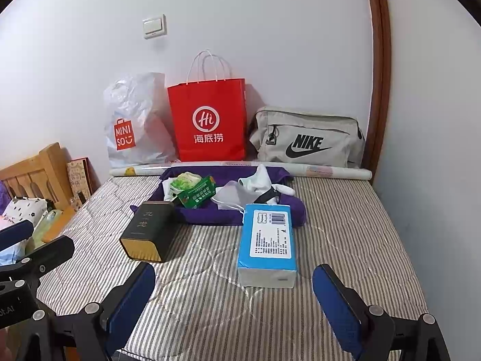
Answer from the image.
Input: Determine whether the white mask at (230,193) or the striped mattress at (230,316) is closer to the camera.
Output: the striped mattress
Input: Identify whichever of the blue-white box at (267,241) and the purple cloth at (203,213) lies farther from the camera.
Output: the purple cloth
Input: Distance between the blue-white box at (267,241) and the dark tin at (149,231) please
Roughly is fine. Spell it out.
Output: two hundred twelve millimetres
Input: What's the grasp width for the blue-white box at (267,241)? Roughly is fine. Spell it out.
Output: ninety millimetres
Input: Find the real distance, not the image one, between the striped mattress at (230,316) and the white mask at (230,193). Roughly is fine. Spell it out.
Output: two hundred eighty-two millimetres
